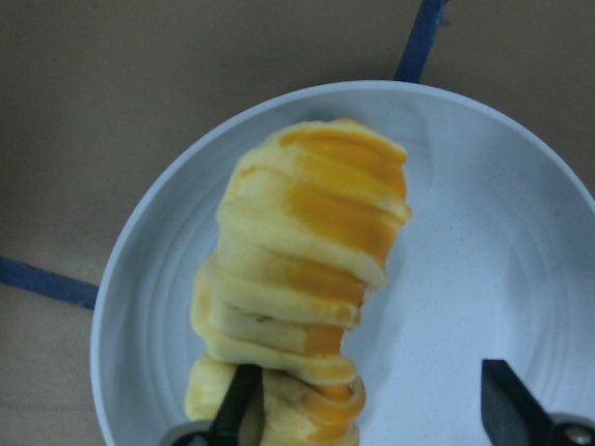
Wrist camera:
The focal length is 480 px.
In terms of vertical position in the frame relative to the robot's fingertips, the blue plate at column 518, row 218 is further up.
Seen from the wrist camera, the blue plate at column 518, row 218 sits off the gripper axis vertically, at 49 millimetres up.
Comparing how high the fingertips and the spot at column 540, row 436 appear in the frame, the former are higher.
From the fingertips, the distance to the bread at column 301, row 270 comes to 47 millimetres.
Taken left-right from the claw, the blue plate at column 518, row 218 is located 63 millimetres right.
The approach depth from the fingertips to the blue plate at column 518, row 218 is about 42 millimetres.
